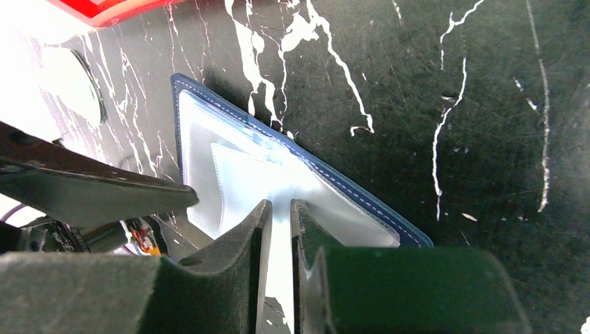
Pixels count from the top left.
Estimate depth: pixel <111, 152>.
36.3 centimeters

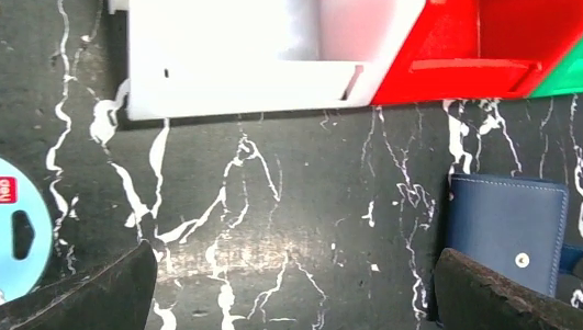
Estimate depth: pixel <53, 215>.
21.9 centimeters

